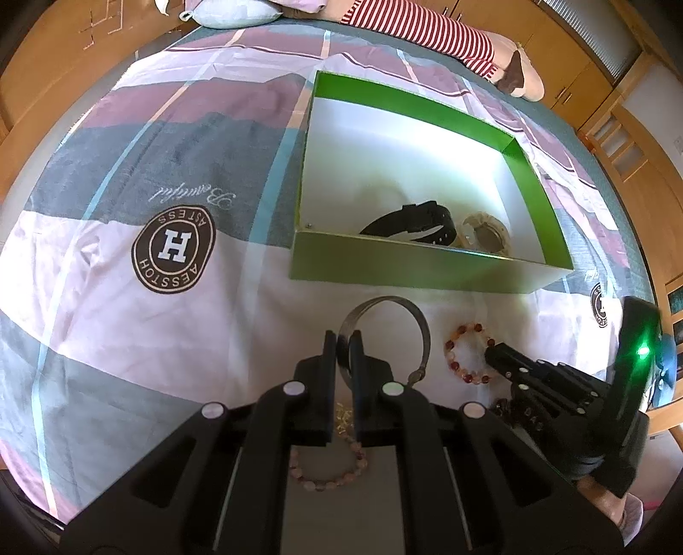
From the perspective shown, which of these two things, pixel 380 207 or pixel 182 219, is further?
pixel 380 207

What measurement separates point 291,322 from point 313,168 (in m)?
0.153

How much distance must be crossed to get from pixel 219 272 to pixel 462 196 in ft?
0.915

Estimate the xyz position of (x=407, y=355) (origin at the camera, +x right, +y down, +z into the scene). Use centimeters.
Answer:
(5.2, 6.6, 19.7)

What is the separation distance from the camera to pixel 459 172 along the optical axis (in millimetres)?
308

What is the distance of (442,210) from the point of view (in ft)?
0.581

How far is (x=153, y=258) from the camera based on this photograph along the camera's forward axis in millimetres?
176

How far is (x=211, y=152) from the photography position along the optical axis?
228mm

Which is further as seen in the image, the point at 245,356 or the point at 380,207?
the point at 380,207

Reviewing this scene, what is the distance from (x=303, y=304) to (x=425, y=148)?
0.257 meters

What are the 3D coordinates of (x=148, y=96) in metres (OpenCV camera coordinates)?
(-0.297, -0.271, 0.252)

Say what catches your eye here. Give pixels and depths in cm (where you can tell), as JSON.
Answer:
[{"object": "black watch", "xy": [412, 220], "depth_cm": 17.7}, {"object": "green box", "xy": [409, 273], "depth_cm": 19.1}, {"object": "beige bead bracelet", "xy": [487, 232]}, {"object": "silver bangle", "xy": [423, 324]}, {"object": "striped plush", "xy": [427, 31]}, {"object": "pink bead bracelet", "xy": [328, 472]}]

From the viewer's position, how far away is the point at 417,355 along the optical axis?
19.9cm

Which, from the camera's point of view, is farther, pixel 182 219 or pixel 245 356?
pixel 182 219

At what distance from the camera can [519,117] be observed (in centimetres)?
53.0

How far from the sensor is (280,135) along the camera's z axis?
0.854ft

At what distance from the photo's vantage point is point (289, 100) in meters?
0.288

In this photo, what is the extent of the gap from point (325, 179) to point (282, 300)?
0.418 feet
